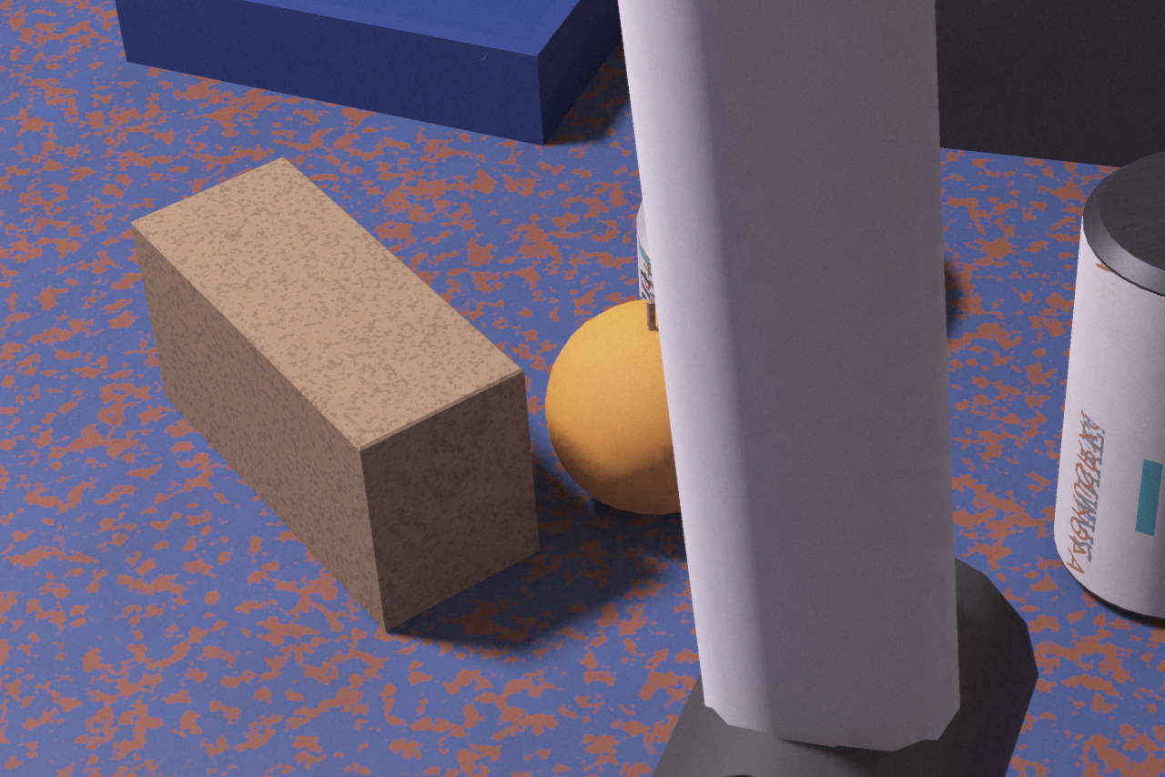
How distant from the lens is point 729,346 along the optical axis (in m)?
0.476

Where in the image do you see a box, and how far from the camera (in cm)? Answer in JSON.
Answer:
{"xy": [340, 389], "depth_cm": 72.2}

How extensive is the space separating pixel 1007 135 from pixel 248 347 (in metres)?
0.301

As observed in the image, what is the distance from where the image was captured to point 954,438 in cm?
80.0

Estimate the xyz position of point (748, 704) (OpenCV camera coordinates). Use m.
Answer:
(0.034, 0.065, 0.539)

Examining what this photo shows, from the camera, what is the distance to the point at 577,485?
2.601ft

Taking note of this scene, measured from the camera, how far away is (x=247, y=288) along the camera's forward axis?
29.90 inches

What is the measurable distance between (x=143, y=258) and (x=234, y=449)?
64 mm

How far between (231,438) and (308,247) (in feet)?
0.217

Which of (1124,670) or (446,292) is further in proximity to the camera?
(446,292)

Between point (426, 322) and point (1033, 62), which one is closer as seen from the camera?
point (426, 322)

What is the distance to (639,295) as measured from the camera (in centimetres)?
86.2

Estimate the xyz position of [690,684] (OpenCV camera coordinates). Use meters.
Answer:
(0.030, 0.083, 0.728)

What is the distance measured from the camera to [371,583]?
0.741m

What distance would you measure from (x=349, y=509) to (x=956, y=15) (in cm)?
29.1

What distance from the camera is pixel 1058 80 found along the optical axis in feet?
2.908

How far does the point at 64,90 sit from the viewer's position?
97.3cm

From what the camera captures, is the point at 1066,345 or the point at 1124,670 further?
the point at 1066,345
